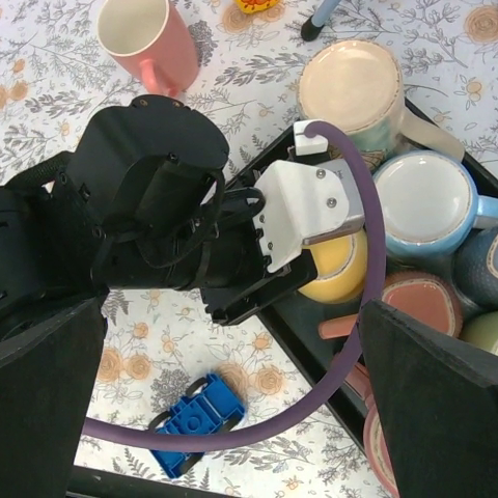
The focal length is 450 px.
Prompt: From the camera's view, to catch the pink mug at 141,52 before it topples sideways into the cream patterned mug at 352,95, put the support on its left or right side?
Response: Right

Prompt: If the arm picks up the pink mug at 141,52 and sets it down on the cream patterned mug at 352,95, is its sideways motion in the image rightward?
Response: Yes

